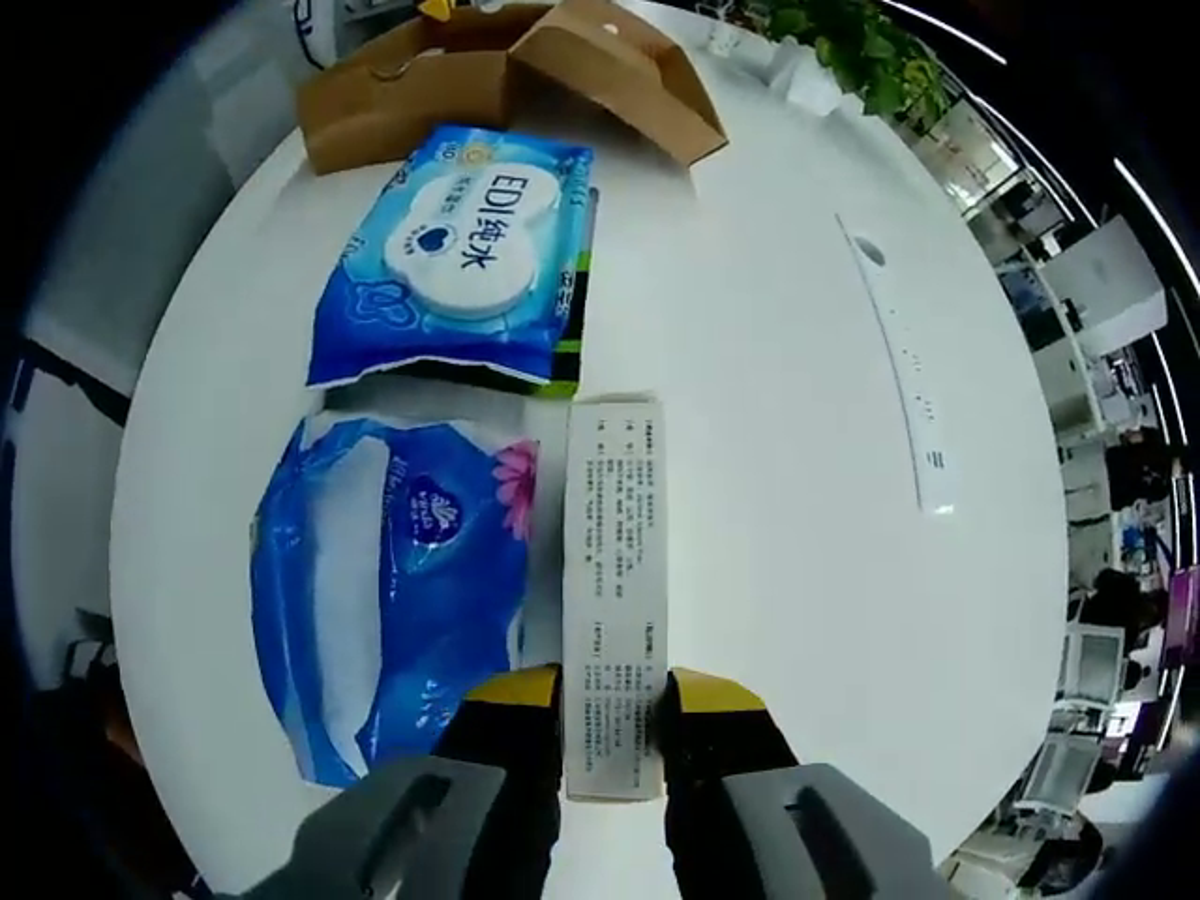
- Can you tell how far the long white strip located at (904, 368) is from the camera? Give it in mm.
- 247 millimeters
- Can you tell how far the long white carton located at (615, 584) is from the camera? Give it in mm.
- 102 millimeters
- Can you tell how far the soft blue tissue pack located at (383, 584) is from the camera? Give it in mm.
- 84 millimeters
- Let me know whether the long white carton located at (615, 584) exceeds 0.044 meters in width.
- no
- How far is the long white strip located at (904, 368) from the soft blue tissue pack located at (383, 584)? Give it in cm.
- 35.1 centimeters
